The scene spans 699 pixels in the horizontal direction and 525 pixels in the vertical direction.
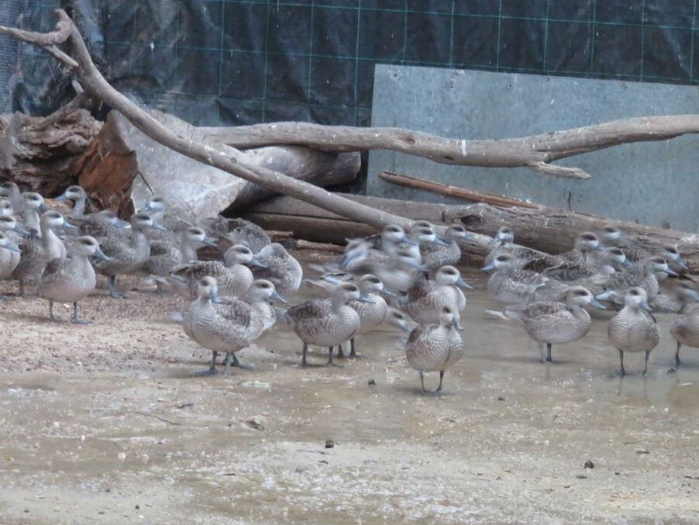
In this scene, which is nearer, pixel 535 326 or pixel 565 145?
pixel 535 326

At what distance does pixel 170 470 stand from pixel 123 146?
808cm

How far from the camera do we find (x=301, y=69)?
16919 millimetres

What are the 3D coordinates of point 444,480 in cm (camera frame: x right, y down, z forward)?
(44, 102, 669)

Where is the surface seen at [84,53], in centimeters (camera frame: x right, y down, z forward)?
(-245, -193, 1335)

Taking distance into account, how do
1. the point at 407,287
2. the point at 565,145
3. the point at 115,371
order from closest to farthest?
1. the point at 115,371
2. the point at 407,287
3. the point at 565,145

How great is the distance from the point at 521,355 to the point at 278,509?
443 centimetres

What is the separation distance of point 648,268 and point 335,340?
3.84 meters

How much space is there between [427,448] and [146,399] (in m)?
1.70

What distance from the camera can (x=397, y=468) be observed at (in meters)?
6.88

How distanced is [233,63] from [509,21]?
3287 millimetres

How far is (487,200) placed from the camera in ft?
50.0

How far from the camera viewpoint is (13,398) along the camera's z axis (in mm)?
7803

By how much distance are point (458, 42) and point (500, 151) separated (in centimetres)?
239

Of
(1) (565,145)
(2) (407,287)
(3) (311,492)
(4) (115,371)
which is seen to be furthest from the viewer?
(1) (565,145)

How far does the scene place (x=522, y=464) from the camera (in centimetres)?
705

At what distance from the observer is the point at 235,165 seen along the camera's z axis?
1394 centimetres

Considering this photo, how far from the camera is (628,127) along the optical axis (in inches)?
571

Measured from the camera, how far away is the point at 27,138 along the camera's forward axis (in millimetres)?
15083

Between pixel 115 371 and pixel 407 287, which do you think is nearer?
pixel 115 371

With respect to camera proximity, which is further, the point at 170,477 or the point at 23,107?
the point at 23,107

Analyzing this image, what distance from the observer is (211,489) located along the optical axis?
251 inches

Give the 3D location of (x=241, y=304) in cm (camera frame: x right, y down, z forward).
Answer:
(-69, 27, 915)
